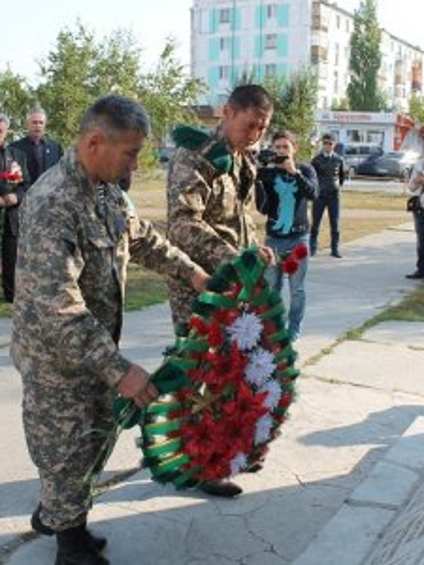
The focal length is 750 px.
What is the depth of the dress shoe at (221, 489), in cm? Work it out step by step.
Opposite edges: (199, 488), (243, 490)
True size across the view ~ 21.2 cm
Apparent size = sqrt((243 - 199)**2 + (490 - 488)**2) = 44 px
Distance = focal length * true size / apparent size = 750 * 21.2 / 44 = 361.4 cm
